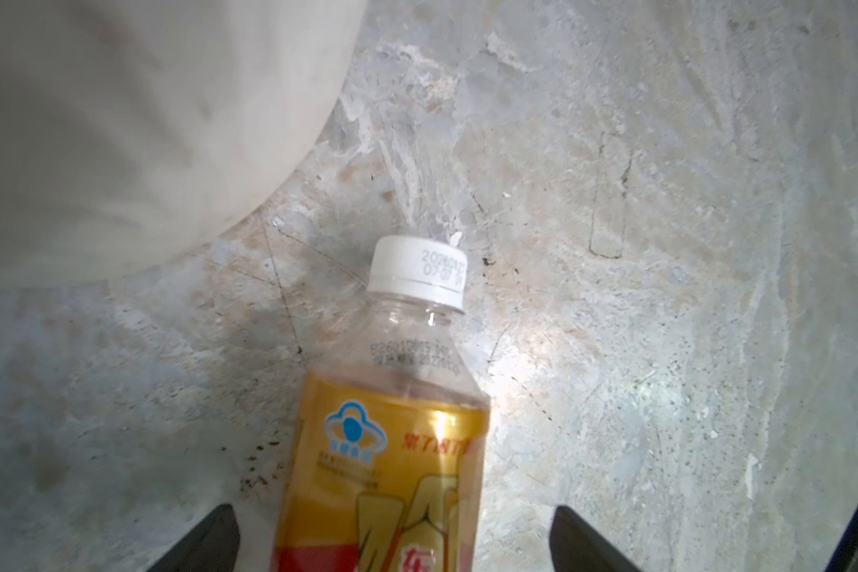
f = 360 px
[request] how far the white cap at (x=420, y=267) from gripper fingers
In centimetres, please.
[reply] ~6.5 centimeters
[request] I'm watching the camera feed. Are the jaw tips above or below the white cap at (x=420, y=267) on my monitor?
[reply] below
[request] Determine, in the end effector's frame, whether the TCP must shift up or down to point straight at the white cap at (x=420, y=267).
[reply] up
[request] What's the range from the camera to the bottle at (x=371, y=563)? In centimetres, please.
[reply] ~8.3 centimeters
